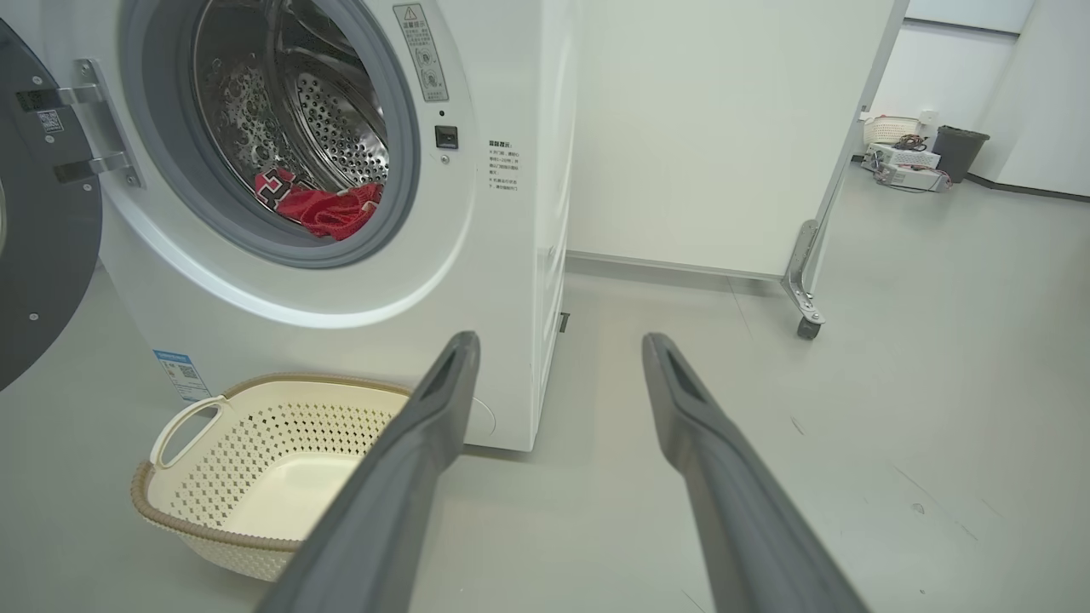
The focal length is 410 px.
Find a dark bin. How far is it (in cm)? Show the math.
Position in the image: (959, 143)
Opposite edges: (936, 137), (973, 160)
Span in the image = sqrt((973 - 936)^2 + (160 - 137)^2) = 44 px
Physical span ≈ 26.4 cm
Depth = focal length * physical span / span in the image = 410 * 26.4 / 44 = 246.0 cm
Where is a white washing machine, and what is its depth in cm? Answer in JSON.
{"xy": [398, 94], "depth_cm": 38.3}
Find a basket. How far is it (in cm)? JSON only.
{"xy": [240, 495], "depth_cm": 53.9}
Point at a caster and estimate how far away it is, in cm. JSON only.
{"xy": [807, 329], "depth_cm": 93.9}
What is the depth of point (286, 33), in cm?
65.5
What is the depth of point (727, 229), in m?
1.01
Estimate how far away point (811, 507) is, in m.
0.58
